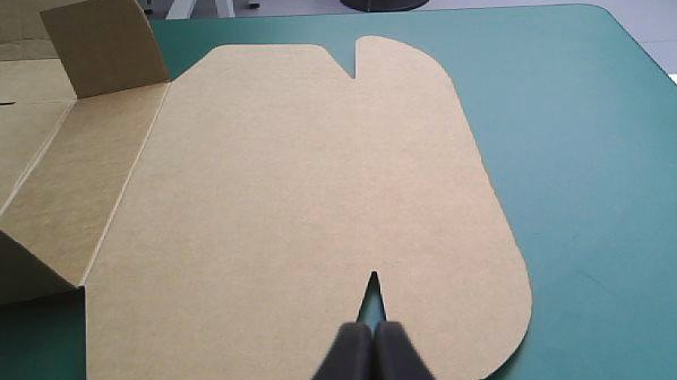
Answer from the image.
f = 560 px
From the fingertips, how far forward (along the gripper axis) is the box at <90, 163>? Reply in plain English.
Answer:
To be level with the box at <90, 163>, the gripper must still advance 33.6 centimeters.
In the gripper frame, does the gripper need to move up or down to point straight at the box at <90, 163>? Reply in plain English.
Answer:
To aim directly at the box at <90, 163>, the end effector must shift, in its own frame, down.
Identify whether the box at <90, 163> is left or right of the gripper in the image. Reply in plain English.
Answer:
From the hand's current position, the box at <90, 163> is to the left.
